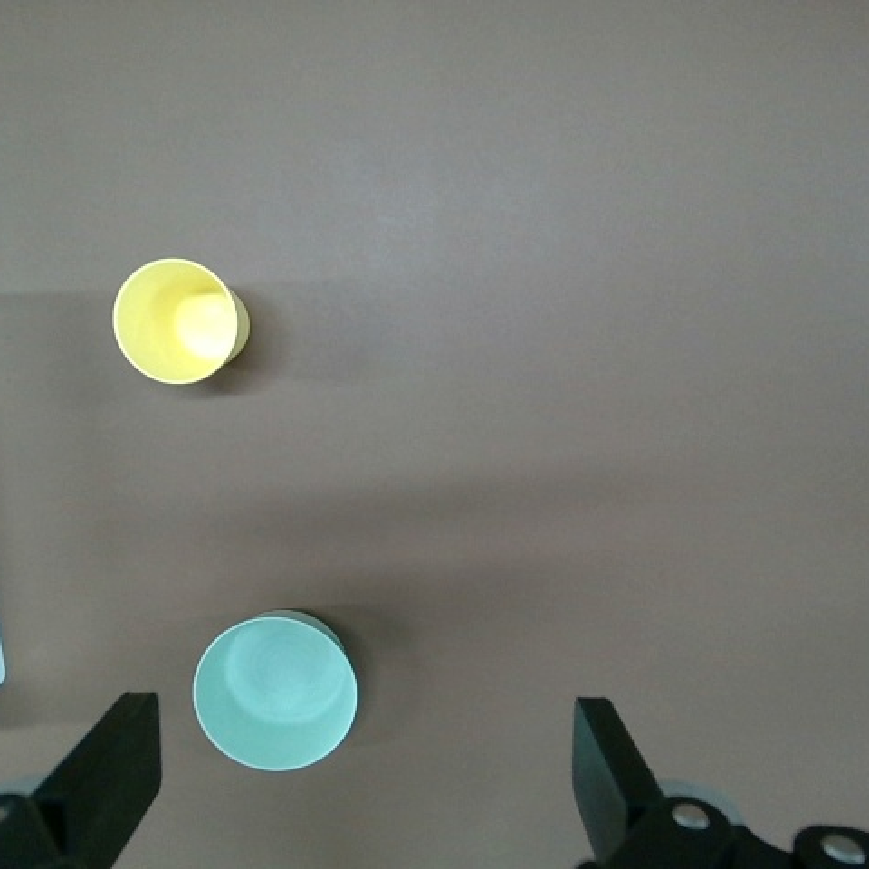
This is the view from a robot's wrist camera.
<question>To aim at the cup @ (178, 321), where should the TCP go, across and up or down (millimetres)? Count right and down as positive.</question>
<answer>(-161, -119)</answer>
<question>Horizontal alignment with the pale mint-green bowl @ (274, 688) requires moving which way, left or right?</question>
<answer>left</answer>
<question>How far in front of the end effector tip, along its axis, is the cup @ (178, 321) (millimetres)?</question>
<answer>352</answer>
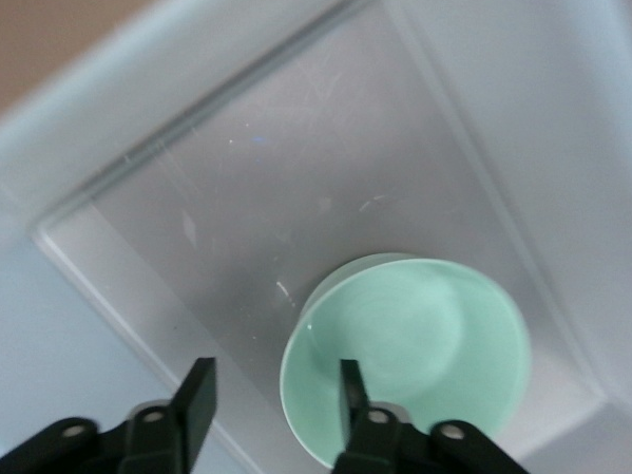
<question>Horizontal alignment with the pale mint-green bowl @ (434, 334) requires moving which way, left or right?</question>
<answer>right</answer>
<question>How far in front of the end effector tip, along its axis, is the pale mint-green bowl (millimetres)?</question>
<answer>73</answer>
